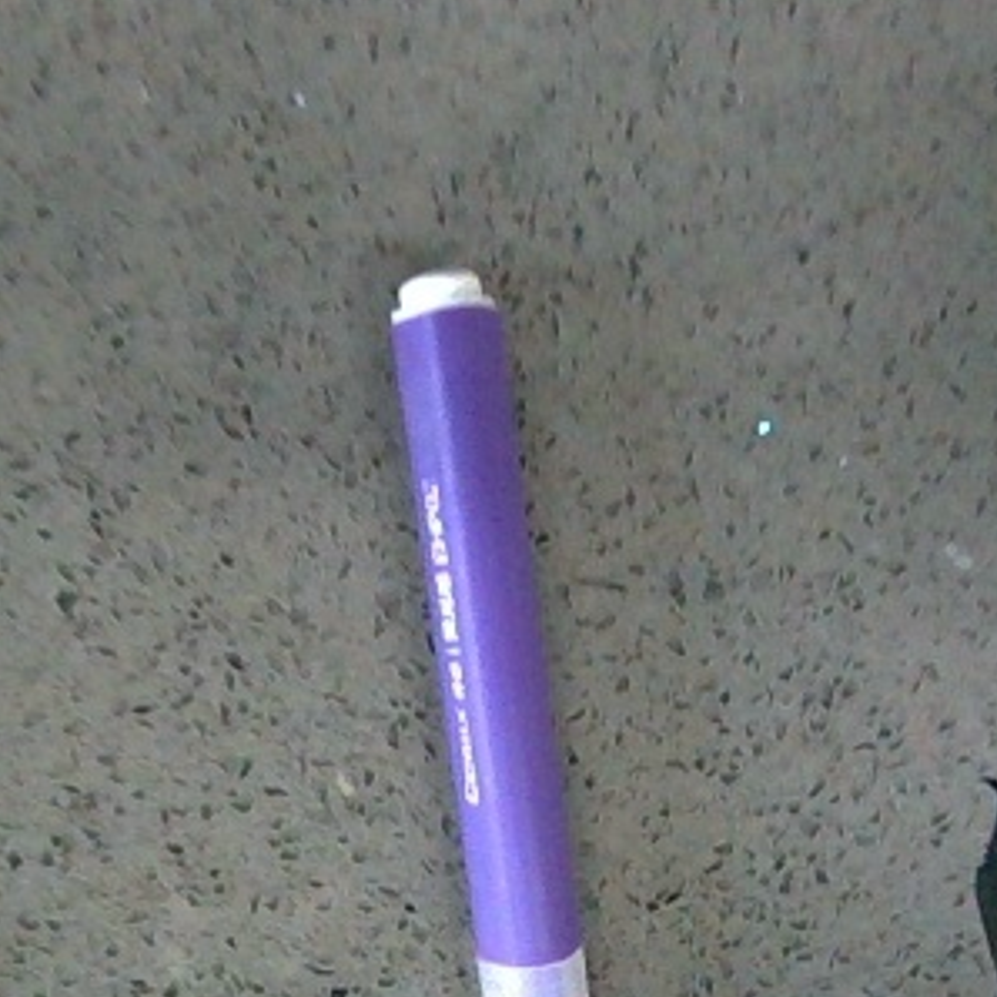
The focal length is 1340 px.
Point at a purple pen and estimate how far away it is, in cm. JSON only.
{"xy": [446, 329], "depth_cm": 18.6}
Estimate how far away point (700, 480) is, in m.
0.201
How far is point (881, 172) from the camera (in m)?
0.205
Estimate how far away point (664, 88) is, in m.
0.203
